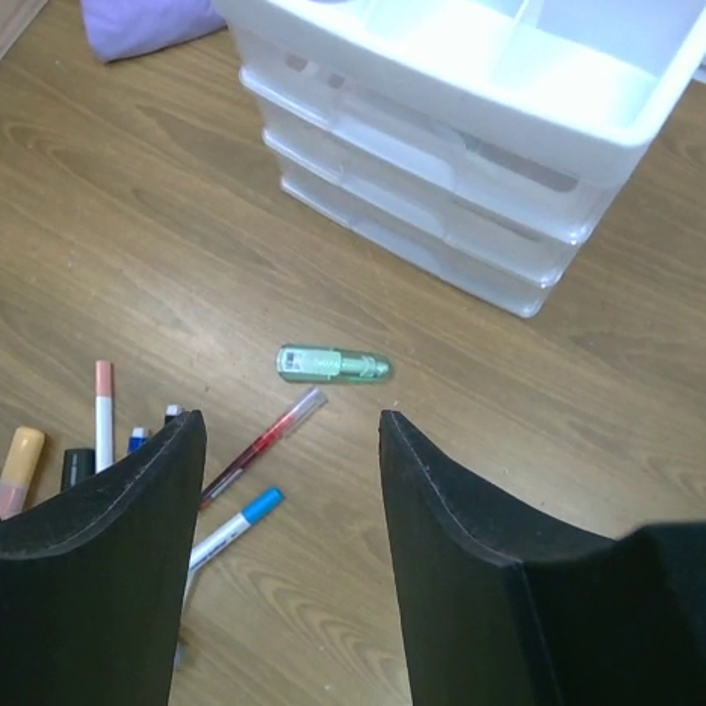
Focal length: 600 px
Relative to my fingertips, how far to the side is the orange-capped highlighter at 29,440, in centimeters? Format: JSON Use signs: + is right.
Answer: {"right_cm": -21.7}
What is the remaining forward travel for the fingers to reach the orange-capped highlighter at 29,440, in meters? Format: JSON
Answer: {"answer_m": 0.164}
